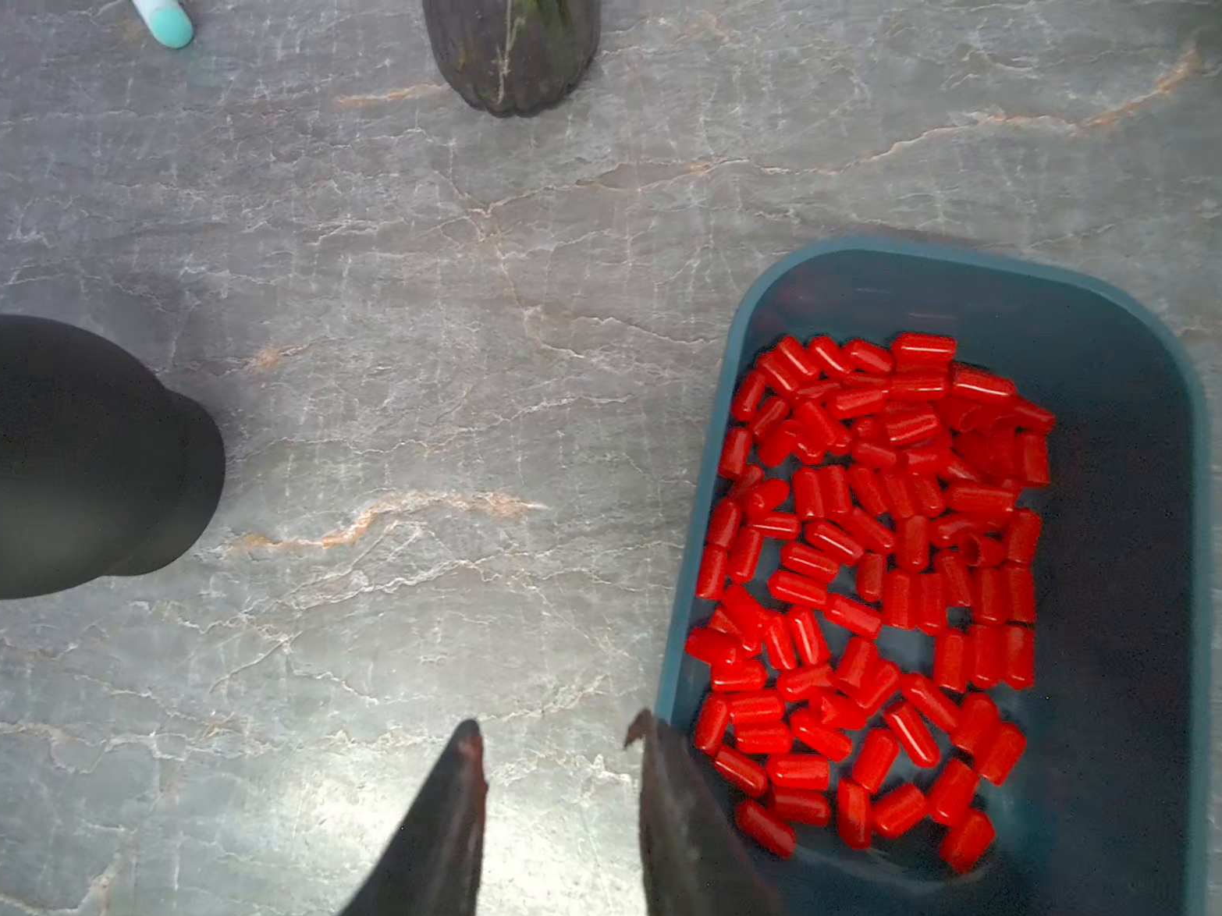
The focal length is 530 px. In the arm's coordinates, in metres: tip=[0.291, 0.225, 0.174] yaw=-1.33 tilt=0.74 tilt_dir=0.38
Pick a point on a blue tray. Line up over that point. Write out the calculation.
Blue tray: at (1095, 860)
Where the gripper would land: (599, 666)
Gap right in the picture ≈ 0.173 m
Gap up in the picture ≈ -0.053 m
Picture right, in the arm's axes = (cos(yaw), sin(yaw)) = (cos(-1.33), sin(-1.33)) = (0.238, -0.971)
Picture up, in the arm's axes = (-sin(yaw), cos(yaw)) = (0.971, 0.238)
Move = gap right × picture right + gap up × picture up = 0.173 × (0.238, -0.971) + (-0.053) × (0.971, 0.238) = (-0.010, -0.181) m
New position = tip + move = (0.291, 0.225) + (-0.010, -0.181) = (0.281, 0.044) m
Length of the move = √((-0.010)² + (-0.181)²) = 0.181 m
Lined up before the move (within 0.02 m)? 0.181 ≥ 0.02, so no
